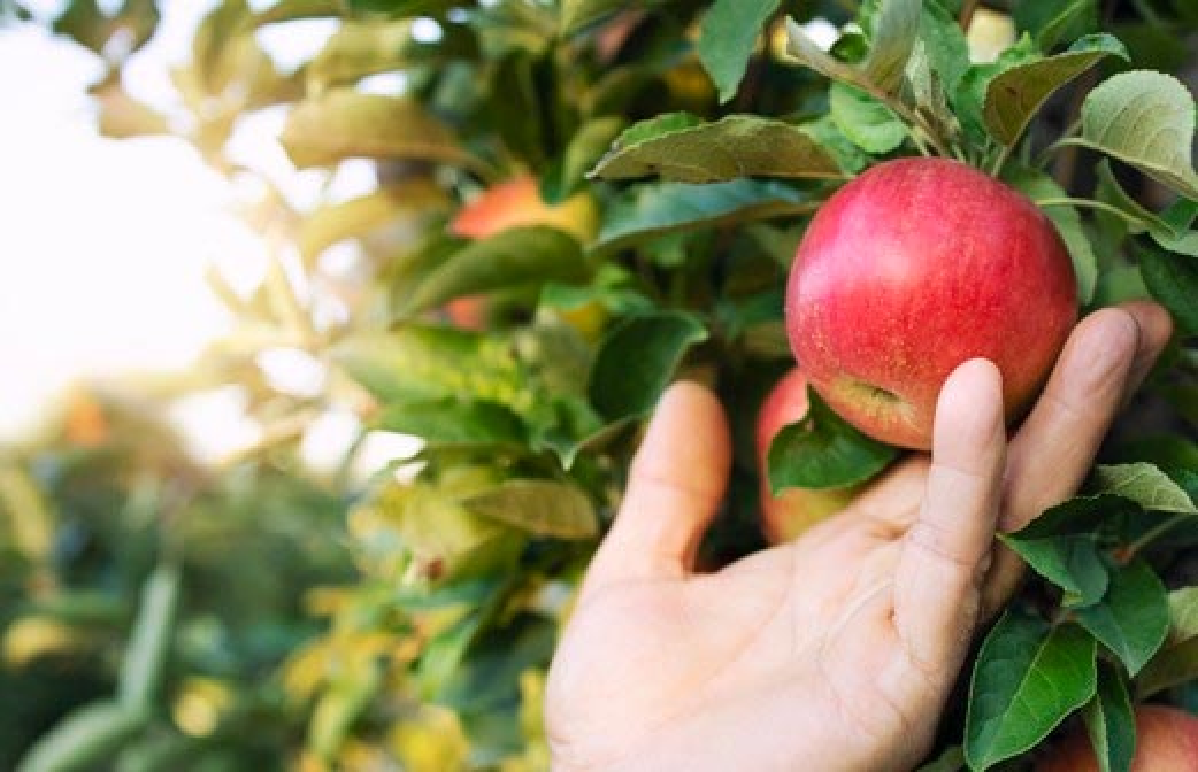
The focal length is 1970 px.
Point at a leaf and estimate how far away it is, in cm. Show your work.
Location: (716, 150)
Opposite edges: (601, 159), (826, 152)
Apparent span = √((826 − 601)² + (159 − 152)²) = 225 px
True span ≈ 6.0 cm
Depth = focal length × true span / apparent span = 1970 × 6.0 / 225 = 52.5 cm
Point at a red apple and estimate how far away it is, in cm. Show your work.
Location: (925, 295)
Opposite edges: (794, 352), (1058, 237)
Apparent span = √((1058 − 794)² + (352 − 237)²) = 288 px
True span ≈ 7.4 cm
Depth = focal length × true span / apparent span = 1970 × 7.4 / 288 = 50.6 cm
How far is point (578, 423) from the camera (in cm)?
63.9
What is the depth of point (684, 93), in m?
0.696
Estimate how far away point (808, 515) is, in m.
0.595
